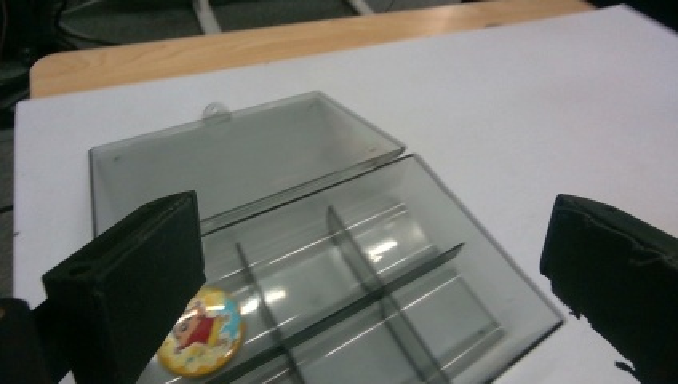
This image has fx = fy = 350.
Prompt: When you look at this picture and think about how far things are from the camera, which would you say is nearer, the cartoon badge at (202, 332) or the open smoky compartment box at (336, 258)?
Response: cartoon badge

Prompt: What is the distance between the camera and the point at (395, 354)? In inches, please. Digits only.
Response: 7.5

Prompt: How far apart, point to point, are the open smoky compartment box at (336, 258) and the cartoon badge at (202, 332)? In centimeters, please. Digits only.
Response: 8.7

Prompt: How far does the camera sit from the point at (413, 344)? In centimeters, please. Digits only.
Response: 19.4

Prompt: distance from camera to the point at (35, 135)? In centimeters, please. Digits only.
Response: 25.2

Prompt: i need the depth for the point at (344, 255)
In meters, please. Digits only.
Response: 0.223

